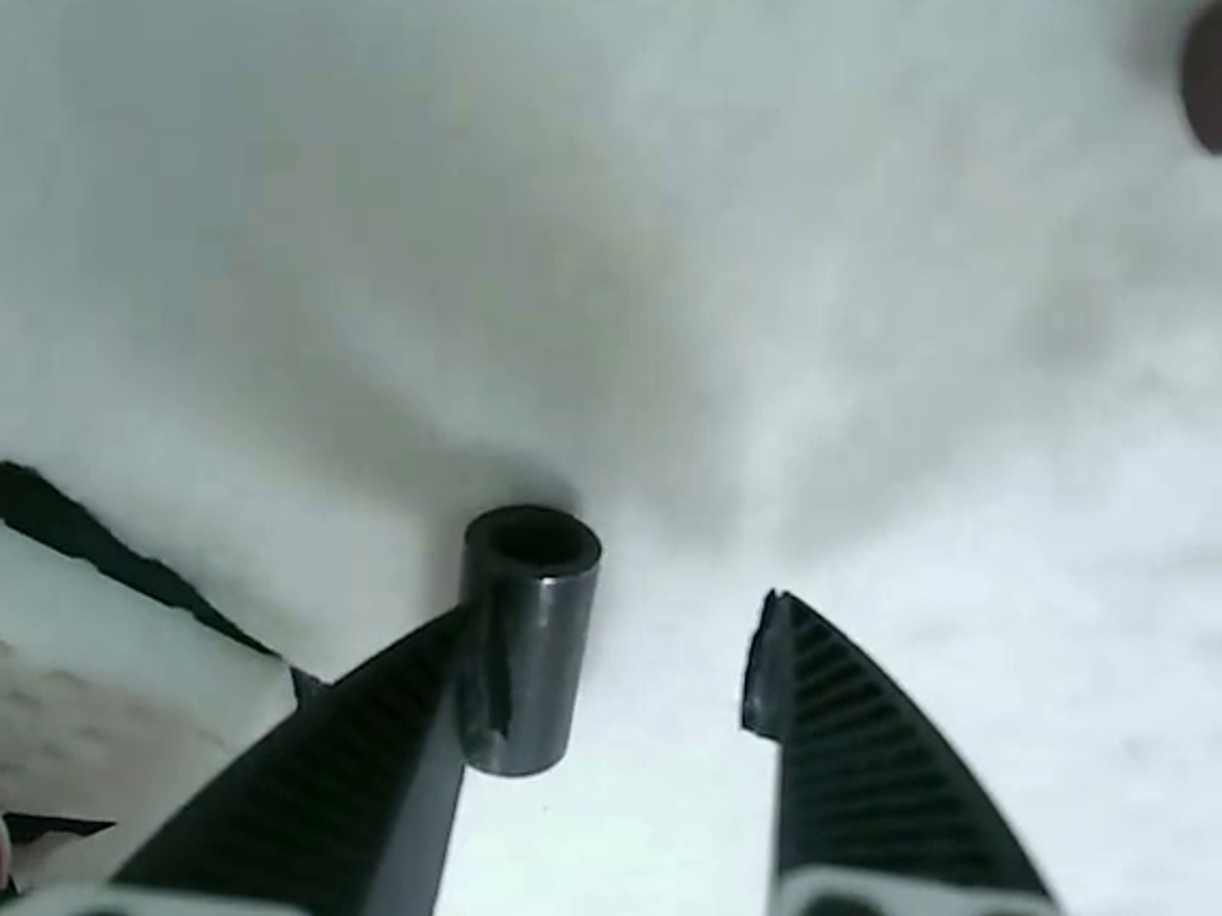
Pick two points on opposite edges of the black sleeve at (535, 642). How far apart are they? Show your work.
Actual size ≈ 1.6 cm
Opposite edges: (468, 636), (585, 647)
Size in pixels = √((585 − 468)² + (647 − 636)²) = 118 px
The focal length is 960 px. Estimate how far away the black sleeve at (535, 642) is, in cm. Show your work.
Depth = focal length × actual size / size in pixels = 960 × 1.6 / 118 = 13.0 cm
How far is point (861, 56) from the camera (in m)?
0.098
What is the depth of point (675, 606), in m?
0.137
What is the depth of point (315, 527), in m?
0.138
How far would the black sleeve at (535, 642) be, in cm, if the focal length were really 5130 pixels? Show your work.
Depth = focal length × actual size / size in pixels = 5130 × 1.6 / 118 = 69.6 cm
